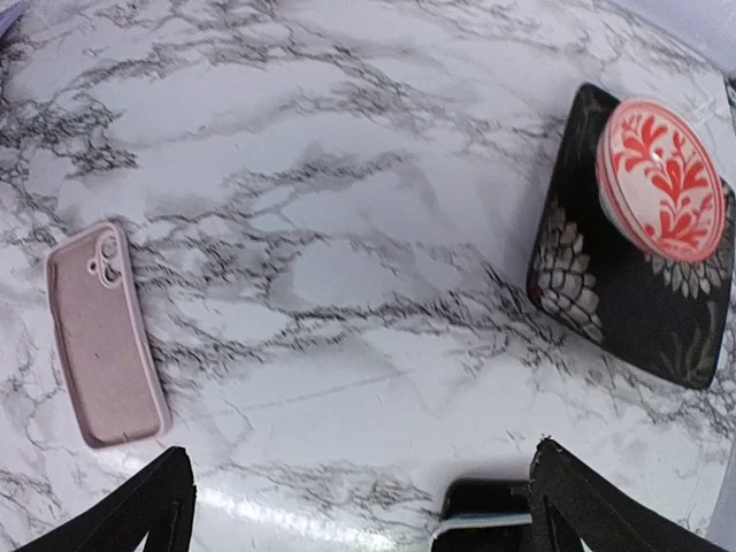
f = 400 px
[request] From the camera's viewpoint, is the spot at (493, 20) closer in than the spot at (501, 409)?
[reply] No
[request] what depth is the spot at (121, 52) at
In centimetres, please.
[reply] 27.5
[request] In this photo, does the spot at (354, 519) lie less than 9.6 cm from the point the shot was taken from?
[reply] No
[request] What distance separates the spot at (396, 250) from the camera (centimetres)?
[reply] 25.0
